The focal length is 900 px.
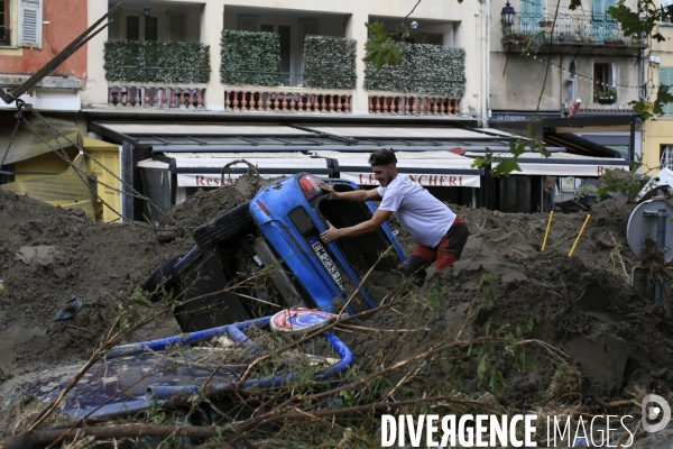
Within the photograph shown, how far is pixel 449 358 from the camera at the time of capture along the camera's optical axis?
15.0 ft

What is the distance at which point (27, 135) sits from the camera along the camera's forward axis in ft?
61.2

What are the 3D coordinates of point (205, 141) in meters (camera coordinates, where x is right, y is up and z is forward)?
(-2.67, 1.69, 18.47)

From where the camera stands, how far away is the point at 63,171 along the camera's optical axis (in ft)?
63.7

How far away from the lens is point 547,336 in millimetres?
5863

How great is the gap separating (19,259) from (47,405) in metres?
6.88

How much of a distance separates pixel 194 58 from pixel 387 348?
54.7ft

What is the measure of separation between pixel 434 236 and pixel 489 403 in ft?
8.70

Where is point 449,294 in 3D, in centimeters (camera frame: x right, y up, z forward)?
(78, -49, 625)

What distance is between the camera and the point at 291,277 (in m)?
6.79

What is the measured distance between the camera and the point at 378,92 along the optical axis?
23125mm

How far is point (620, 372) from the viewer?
582 cm

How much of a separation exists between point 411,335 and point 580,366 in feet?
3.85

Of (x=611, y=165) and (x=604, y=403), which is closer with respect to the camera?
(x=604, y=403)

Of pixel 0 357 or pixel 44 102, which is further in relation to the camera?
pixel 44 102

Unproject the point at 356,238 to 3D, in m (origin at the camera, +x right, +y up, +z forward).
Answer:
(0.16, -0.12, 7.46)

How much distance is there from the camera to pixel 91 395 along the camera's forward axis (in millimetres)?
4977

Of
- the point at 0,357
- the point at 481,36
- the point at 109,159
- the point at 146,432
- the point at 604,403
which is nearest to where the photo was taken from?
the point at 146,432

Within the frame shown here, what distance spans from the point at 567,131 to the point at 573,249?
1182cm

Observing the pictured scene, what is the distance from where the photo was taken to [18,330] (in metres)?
9.90

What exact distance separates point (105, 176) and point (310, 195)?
42.4 ft

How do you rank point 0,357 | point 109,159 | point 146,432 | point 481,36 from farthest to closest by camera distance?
point 481,36
point 109,159
point 0,357
point 146,432

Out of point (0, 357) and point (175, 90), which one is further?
point (175, 90)
